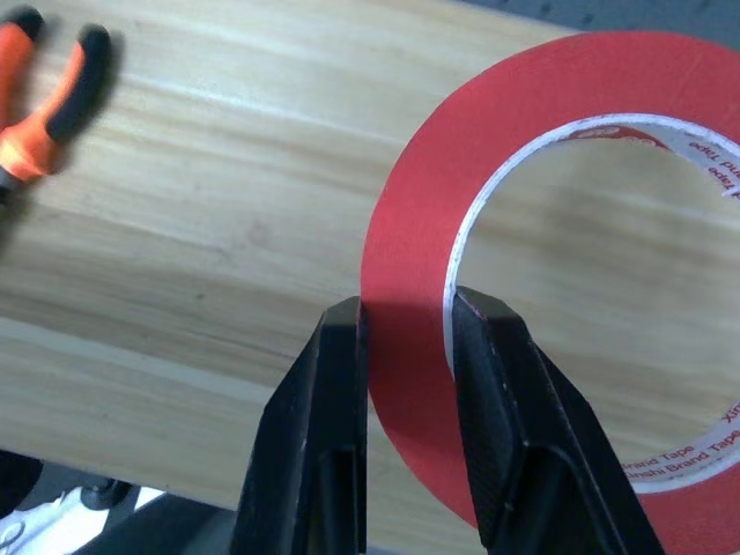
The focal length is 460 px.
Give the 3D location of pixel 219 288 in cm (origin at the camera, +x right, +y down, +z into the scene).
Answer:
(-7.1, 0.6, 21.9)

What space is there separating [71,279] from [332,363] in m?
0.200

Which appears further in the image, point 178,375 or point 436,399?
point 178,375

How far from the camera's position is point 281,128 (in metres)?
0.237

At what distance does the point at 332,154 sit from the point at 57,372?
0.168 meters

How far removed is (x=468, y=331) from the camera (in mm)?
85

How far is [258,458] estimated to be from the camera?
0.061 metres

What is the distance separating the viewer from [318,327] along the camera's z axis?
0.079 metres

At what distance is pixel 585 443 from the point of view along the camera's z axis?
0.062m

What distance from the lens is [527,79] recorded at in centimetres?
9.6

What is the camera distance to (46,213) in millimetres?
221

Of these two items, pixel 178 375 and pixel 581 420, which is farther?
pixel 178 375

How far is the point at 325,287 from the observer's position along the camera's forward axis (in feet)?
0.725

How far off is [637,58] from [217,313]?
188 mm

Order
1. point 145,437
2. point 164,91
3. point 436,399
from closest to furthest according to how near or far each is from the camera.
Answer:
point 436,399, point 145,437, point 164,91

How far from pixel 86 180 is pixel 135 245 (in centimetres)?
4.4

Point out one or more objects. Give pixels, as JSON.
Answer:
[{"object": "red tape", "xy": [555, 243]}]

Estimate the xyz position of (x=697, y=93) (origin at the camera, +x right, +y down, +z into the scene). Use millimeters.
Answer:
(71, -39, 96)
